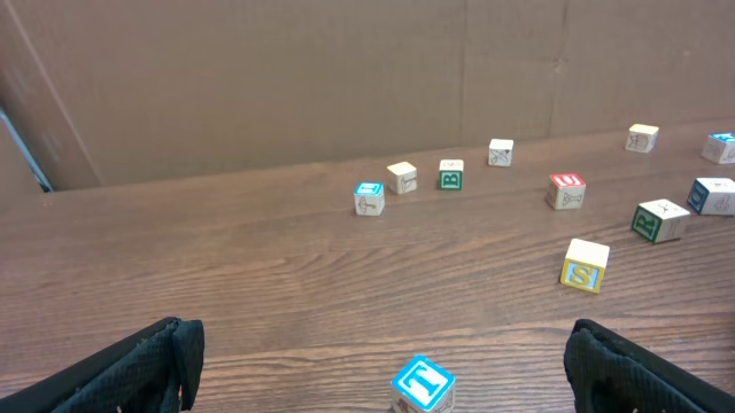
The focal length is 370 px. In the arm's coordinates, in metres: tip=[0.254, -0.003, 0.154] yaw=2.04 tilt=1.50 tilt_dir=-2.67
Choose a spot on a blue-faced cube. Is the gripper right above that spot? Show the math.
Blue-faced cube: pixel (422, 383)
Going straight down, the gripper lands: below the image
Gap right in the image ≈ 0.023 m
Gap up in the image ≈ 0.078 m
Image right, in the arm's axes = (cos(yaw), sin(yaw)) = (cos(2.04), sin(2.04)) = (-0.452, 0.892)
Image up, in the arm's axes = (-sin(yaw), cos(yaw)) = (-0.892, -0.452)
Move = gap right × image right + gap up × image up = 0.023 × (-0.452, 0.892) + 0.078 × (-0.892, -0.452) = (-0.080, -0.015) m
Target = tip + move = (0.254, -0.003) + (-0.080, -0.015) = (0.174, -0.018) m
Length of the move = √((-0.080)² + (-0.015)²) = 0.081 m
Lined up (within 0.02 m)? 0.081 ≥ 0.02, so no
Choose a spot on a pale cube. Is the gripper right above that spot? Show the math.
Pale cube: pixel (369, 191)
Going straight down, the gripper lands: below the image
Gap right in the image ≈ -0.010 m
Gap up in the image ≈ 0.337 m
Image right, in the arm's axes = (cos(yaw), sin(yaw)) = (cos(2.04), sin(2.04)) = (-0.452, 0.892)
Image up, in the arm's axes = (-sin(yaw), cos(yaw)) = (-0.892, -0.452)
Move = gap right × image right + gap up × image up = -0.010 × (-0.452, 0.892) + 0.337 × (-0.892, -0.452) = (-0.296, -0.161) m
Target = tip + move = (0.254, -0.003) + (-0.296, -0.161) = (-0.042, -0.164) m
Length of the move = √((-0.296)² + (-0.161)²) = 0.337 m
Lined up (within 0.02 m)? 0.337 ≥ 0.02, so no
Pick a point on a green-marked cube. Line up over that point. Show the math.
Green-marked cube: pixel (450, 165)
Going straight down, the gripper lands: below the image
Gap right in the image ≈ 0.099 m
Gap up in the image ≈ 0.389 m
Image right, in the arm's axes = (cos(yaw), sin(yaw)) = (cos(2.04), sin(2.04)) = (-0.452, 0.892)
Image up, in the arm's axes = (-sin(yaw), cos(yaw)) = (-0.892, -0.452)
Move = gap right × image right + gap up × image up = 0.099 × (-0.452, 0.892) + 0.389 × (-0.892, -0.452) = (-0.392, -0.088) m
Target = tip + move = (0.254, -0.003) + (-0.392, -0.088) = (-0.138, -0.091) m
Length of the move = √((-0.392)² + (-0.088)²) = 0.402 m
Lined up before moving (within 0.02 m)? 0.402 ≥ 0.02, so no
